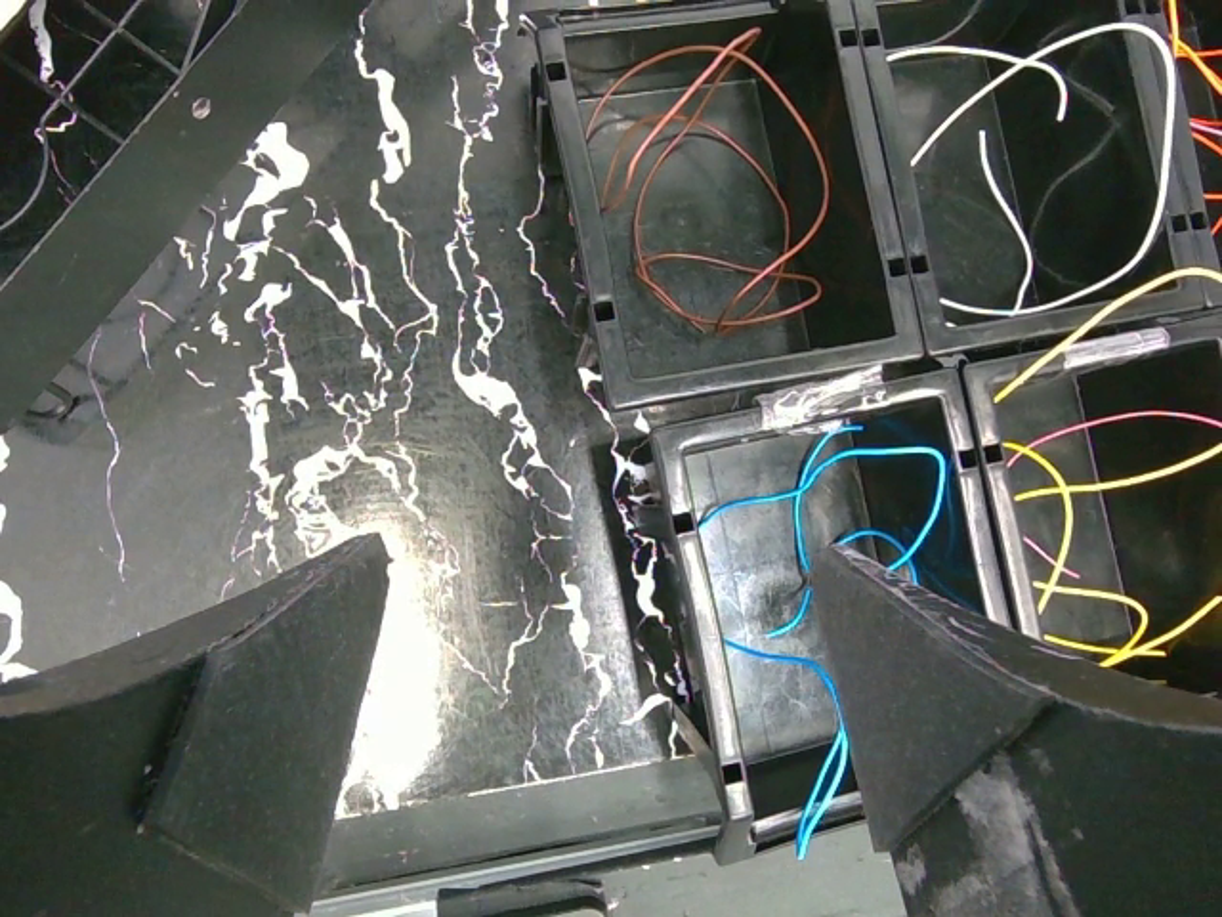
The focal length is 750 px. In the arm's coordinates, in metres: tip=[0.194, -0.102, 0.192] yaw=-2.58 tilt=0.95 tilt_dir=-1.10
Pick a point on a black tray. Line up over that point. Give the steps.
Black tray: at (711, 209)
Spot straight below the gripper: (558, 539)
Offset right in the image ≈ 0.068 m
Offset up in the image ≈ 0.153 m
Image right, in the arm's axes = (cos(yaw), sin(yaw)) = (cos(-2.58), sin(-2.58)) = (-0.846, -0.533)
Image up, in the arm's axes = (-sin(yaw), cos(yaw)) = (0.533, -0.846)
Move = offset right × image right + offset up × image up = 0.068 × (-0.846, -0.533) + 0.153 × (0.533, -0.846) = (0.024, -0.166) m
Target = tip + move = (0.194, -0.102) + (0.024, -0.166) = (0.218, -0.268) m
Length of the move = √(0.024² + (-0.166)²) = 0.168 m
Lined up before moving (within 0.02 m)? 0.168 ≥ 0.02, so no
